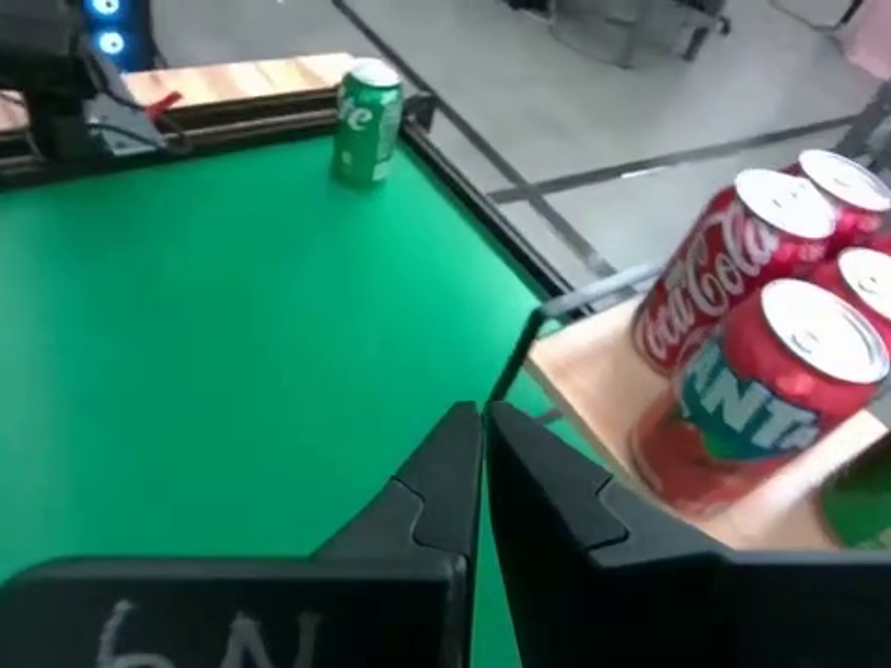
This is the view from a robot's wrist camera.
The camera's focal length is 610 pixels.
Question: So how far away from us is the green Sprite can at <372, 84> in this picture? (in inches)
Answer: The depth of the green Sprite can at <372, 84> is 23.3in.

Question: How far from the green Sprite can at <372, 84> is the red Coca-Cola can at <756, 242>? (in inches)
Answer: A string stretched from the red Coca-Cola can at <756, 242> to the green Sprite can at <372, 84> would measure 16.4in.

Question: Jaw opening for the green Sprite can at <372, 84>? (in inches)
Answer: To grasp the green Sprite can at <372, 84>, the gripper must open about 2.4in.

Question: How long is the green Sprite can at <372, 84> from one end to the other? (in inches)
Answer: The object referred to as the green Sprite can at <372, 84> is roughly 5.2in long.

